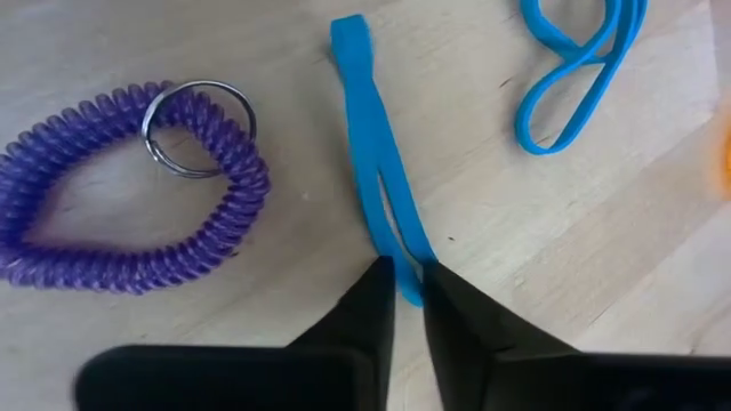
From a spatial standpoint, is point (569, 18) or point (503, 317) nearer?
point (503, 317)

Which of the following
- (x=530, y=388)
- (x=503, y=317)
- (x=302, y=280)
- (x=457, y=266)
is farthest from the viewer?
(x=457, y=266)

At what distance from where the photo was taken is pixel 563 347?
6.0cm

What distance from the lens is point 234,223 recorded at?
0.081 m

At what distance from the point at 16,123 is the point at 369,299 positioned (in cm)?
7.8

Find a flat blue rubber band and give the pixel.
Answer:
(377, 171)

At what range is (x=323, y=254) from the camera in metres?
0.096

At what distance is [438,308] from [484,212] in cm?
4.4

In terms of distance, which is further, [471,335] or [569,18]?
[569,18]

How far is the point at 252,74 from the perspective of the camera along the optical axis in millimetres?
82

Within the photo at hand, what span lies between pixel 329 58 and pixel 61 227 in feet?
0.223

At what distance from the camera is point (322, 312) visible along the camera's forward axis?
0.320 ft

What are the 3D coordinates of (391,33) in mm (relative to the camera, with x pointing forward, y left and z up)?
(96, -6, 46)

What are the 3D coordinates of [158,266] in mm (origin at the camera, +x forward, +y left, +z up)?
(77, 44, -12)

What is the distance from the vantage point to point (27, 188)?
71 mm

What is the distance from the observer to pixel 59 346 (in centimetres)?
8.1

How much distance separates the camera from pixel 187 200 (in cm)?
8.1
